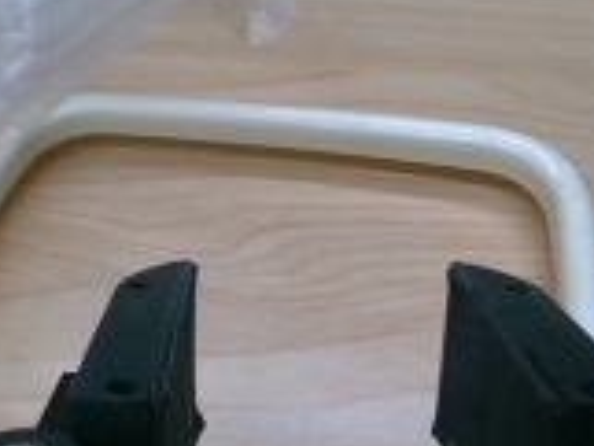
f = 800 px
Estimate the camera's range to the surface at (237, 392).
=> about 18.1 cm
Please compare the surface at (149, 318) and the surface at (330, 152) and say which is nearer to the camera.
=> the surface at (149, 318)
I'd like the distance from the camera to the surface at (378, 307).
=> about 19.6 cm
